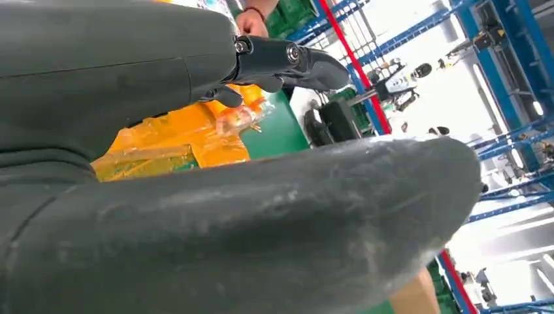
Who's closer to the camera, pixel (183, 166) or pixel (362, 88)?
Pixel (183, 166).
Estimate, in the real 3D scene, the distance from pixel (183, 166) to pixel (246, 156).
Around 0.137m.
how far away is pixel (246, 156) from the camera in this shot
Around 0.481m.
